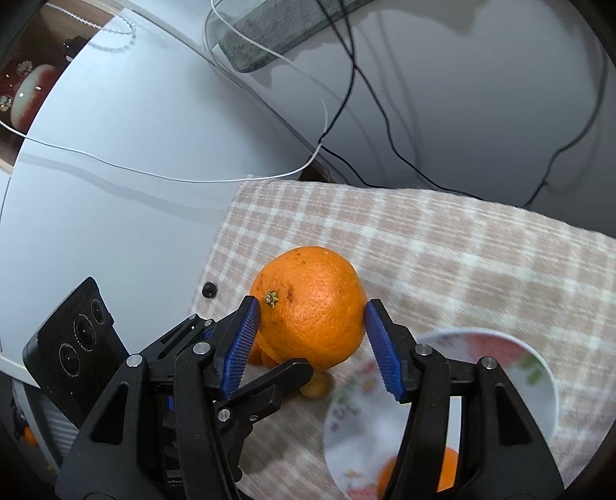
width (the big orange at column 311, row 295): 5.5 centimetres
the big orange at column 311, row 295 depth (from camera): 11.1 centimetres
